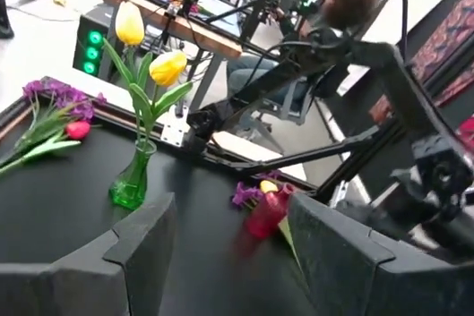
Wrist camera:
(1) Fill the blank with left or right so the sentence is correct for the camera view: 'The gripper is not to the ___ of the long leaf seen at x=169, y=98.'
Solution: left
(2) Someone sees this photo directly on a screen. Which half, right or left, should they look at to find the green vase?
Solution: left
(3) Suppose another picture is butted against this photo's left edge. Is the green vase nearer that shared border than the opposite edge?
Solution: yes
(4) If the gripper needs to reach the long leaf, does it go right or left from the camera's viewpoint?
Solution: left
